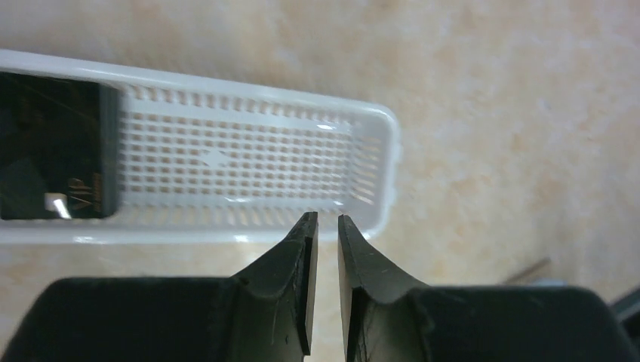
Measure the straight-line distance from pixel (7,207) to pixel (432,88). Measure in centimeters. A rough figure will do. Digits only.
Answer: 33
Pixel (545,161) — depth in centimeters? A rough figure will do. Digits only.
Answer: 37
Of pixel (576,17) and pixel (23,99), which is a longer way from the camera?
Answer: pixel (576,17)
